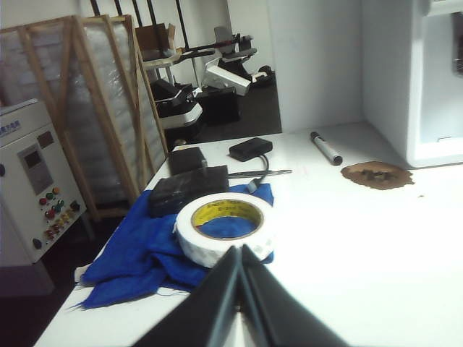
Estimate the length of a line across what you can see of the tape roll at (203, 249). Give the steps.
True size: about 10.0 cm
Opposite edges: (178, 235), (271, 222)
Size in pixels = sqrt((271 - 178)^2 + (235 - 222)^2) = 94 px
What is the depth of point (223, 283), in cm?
7.9
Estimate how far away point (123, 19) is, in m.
2.14
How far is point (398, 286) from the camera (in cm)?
29.6
